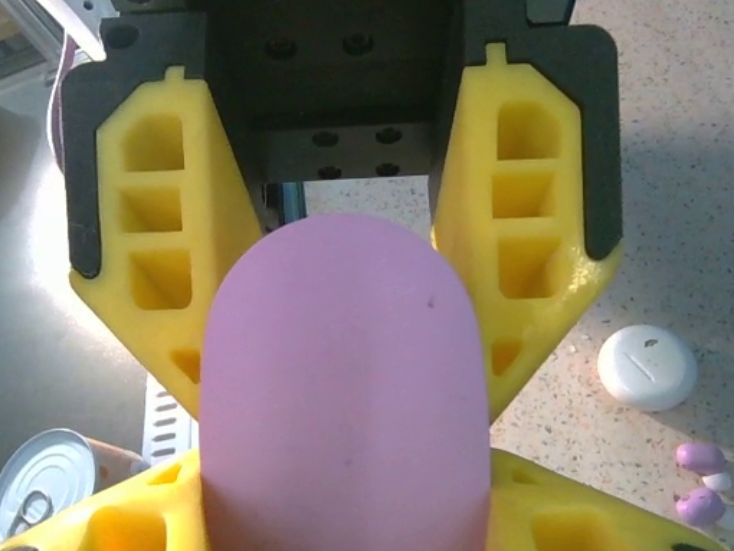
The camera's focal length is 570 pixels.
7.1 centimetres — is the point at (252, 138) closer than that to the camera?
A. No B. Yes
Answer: A
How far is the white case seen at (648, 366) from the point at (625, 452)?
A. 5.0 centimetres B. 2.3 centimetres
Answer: A
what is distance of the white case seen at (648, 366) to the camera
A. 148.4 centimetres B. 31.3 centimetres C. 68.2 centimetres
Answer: B
